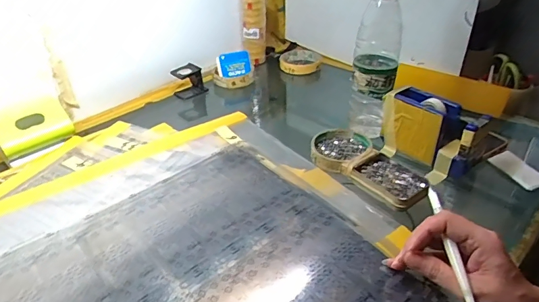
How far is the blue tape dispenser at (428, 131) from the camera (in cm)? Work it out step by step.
Opposite edges: (383, 109), (460, 138)
Real span ≈ 11.1 cm
Apparent span = √((460 - 383)² + (138 - 109)²) = 82 px
Focal length ≈ 410 px
Depth = focal length × real span / apparent span = 410 × 11.1 / 82 = 55.5 cm
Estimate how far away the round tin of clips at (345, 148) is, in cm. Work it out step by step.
Opposite edges: (310, 149), (372, 149)
Real span ≈ 8.7 cm
Apparent span = 372 - 310 = 62 px
Depth = focal length × real span / apparent span = 410 × 8.7 / 62 = 57.5 cm
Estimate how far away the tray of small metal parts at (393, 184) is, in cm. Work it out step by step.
Opposite edges: (354, 161), (422, 199)
Real span ≈ 9.7 cm
Apparent span = √((422 - 354)² + (199 - 161)²) = 78 px
Depth = focal length × real span / apparent span = 410 × 9.7 / 78 = 51.0 cm
